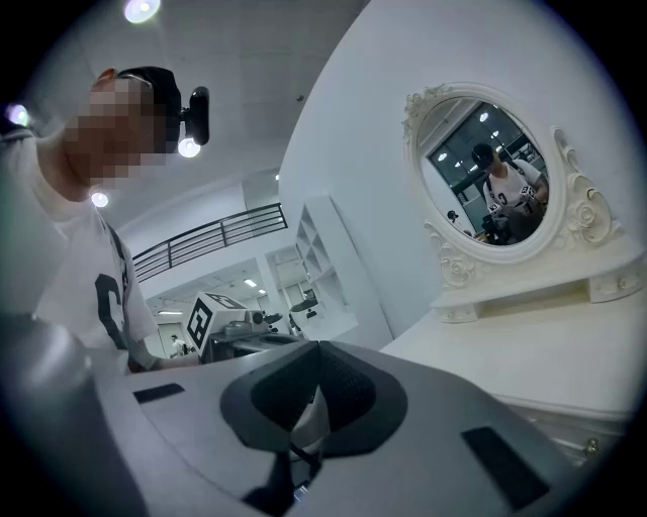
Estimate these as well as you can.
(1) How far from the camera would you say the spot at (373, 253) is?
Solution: roughly 109.8 centimetres
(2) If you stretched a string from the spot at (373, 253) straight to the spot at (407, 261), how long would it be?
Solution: roughly 31.0 centimetres
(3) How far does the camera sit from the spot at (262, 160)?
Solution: roughly 355.7 centimetres
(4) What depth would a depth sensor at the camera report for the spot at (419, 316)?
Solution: roughly 83.7 centimetres
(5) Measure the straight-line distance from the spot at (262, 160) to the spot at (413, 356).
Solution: roughly 490.2 centimetres
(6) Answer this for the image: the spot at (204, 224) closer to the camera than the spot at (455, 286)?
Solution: no
